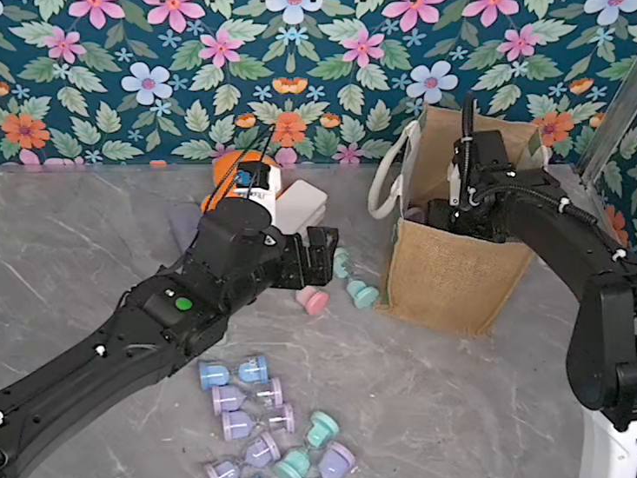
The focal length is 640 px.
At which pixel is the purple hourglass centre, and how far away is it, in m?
(222, 474), 0.832 m
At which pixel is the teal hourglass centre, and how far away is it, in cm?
(323, 427), 88.3 cm
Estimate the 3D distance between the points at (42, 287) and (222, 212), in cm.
57.1
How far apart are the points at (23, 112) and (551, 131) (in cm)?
98.5
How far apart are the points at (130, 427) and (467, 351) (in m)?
0.521
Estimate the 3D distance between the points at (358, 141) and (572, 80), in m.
0.385
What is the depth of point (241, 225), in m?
0.594
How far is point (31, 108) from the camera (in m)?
1.156
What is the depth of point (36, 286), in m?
1.065
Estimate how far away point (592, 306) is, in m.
0.561
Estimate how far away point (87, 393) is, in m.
0.500
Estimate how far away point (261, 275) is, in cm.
67.4
